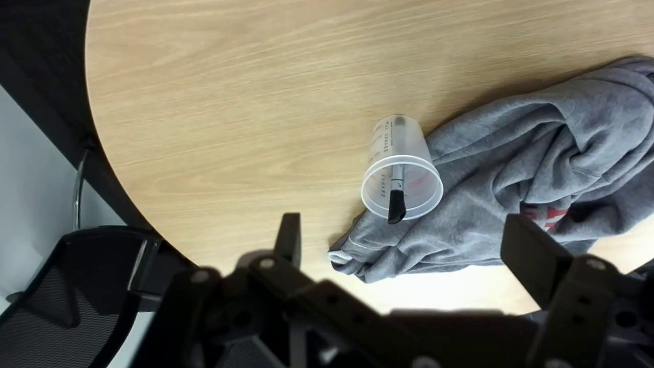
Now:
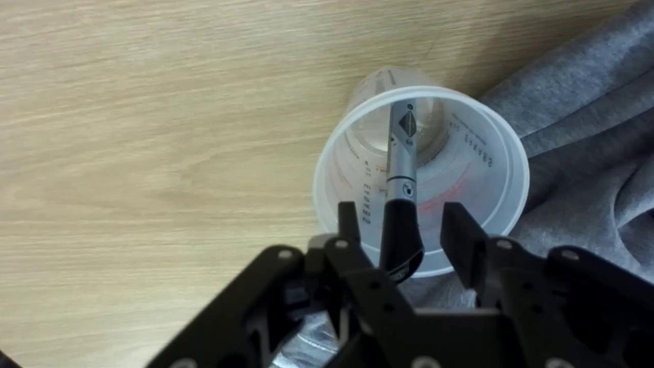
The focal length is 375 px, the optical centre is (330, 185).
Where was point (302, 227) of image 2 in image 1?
[349, 188]
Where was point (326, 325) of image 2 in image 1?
[366, 236]
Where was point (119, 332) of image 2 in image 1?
[251, 244]
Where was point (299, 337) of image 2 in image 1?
[352, 242]
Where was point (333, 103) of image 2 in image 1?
[364, 132]
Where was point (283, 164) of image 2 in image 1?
[339, 160]
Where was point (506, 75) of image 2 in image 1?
[451, 116]
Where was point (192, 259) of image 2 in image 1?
[291, 206]
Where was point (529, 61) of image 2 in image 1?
[461, 109]
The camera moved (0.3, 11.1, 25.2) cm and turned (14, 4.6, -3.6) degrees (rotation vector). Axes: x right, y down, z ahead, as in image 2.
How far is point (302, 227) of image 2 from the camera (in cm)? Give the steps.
Same point in image 1: (349, 188)
Lens distortion: small
Corrected for the turn = (349, 188) rotated by (-14, -4.6, 3.6) degrees = (316, 282)
Parallax in y = 282 - 227 = 55 px
Pixels from centre = 282 - 185 = 97 px
Depth = (focal length * move down - pixels from centre * move ahead) / parallax = (375 * 11.1 - 97 * 25.2) / 55 = (4162.5 - 2444.4) / 55 = 1718.1 / 55 = 31.2 cm
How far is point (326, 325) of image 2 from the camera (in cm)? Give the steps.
Same point in image 1: (366, 236)
Lens distortion: small
Corrected for the turn = (366, 236) rotated by (-14, -4.6, 3.6) degrees = (331, 336)
Parallax in y = 336 - 325 = 11 px
Pixels from centre = 336 - 185 = 151 px
Depth = (focal length * move down - pixels from centre * move ahead) / parallax = (375 * 11.1 - 151 * 25.2) / 11 = (4162.5 - 3805.2) / 11 = 357.3 / 11 = 32.5 cm
